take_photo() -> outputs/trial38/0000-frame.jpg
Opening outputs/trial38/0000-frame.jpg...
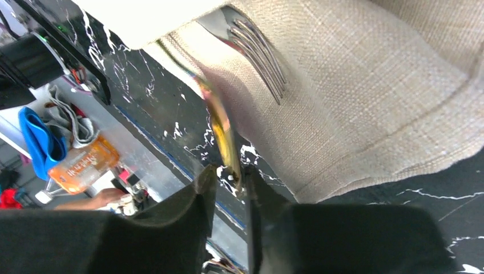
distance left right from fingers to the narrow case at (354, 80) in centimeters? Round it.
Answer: 4 centimeters right
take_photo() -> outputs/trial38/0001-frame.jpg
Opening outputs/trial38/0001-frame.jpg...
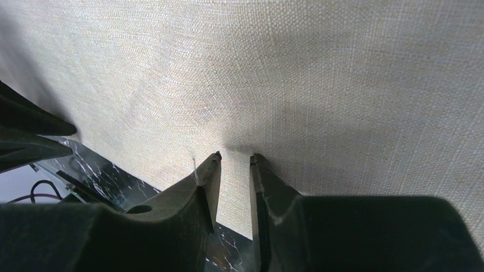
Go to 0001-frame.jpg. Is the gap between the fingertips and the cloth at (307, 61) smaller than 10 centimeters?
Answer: Yes
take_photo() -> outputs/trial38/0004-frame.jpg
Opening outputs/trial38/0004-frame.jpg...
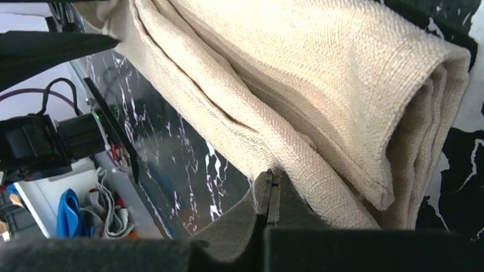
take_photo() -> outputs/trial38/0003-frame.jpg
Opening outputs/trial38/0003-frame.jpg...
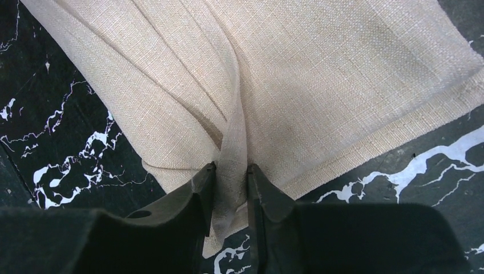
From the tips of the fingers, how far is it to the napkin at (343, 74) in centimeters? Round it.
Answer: ~8 centimeters
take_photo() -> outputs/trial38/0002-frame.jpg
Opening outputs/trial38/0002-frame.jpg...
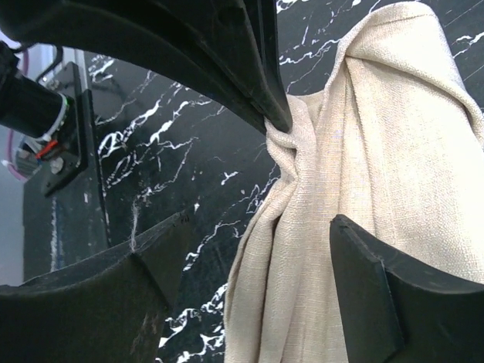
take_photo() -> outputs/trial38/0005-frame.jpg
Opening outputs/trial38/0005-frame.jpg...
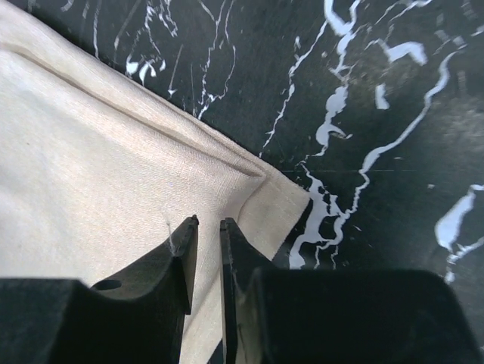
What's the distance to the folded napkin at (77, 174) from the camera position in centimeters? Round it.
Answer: ~24 centimeters
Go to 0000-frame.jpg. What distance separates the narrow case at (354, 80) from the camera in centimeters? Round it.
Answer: ~7 centimeters
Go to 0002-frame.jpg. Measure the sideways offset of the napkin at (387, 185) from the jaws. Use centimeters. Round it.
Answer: 7 centimeters right
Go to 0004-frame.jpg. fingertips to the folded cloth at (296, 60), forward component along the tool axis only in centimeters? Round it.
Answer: ~2 centimeters
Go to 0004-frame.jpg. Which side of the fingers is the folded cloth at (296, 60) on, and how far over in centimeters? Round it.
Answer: 1 centimeter right
